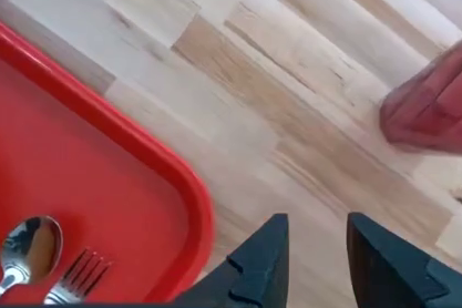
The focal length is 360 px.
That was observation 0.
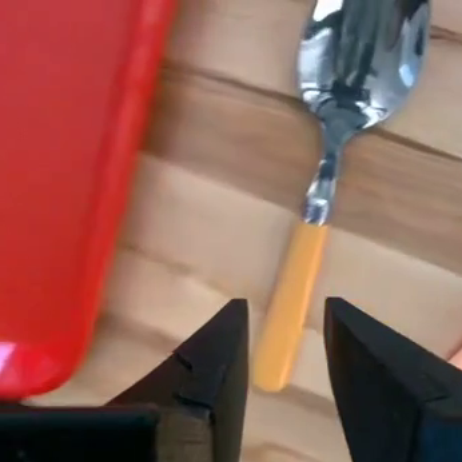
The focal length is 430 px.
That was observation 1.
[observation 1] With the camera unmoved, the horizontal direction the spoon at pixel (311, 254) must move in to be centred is left.
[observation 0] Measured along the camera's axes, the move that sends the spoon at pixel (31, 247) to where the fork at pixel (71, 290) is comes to 26 mm to the right, 36 mm down and 8 mm forward.
